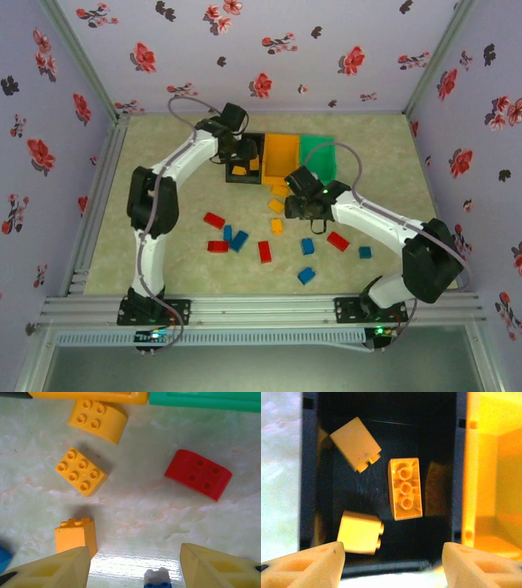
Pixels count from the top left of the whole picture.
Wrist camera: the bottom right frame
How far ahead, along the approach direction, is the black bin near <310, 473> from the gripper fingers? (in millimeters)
25
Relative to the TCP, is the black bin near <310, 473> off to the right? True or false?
false
